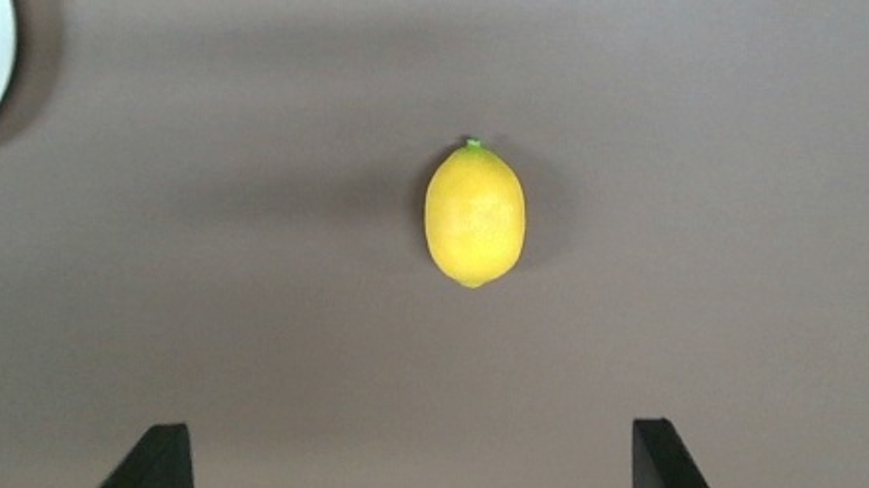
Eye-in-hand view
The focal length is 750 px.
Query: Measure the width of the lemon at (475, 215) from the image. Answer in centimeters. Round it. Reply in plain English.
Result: The true width of the lemon at (475, 215) is 7 cm.
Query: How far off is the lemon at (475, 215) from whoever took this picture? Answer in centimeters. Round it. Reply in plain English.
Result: Looking through the camera, the lemon at (475, 215) is about 44 cm away.
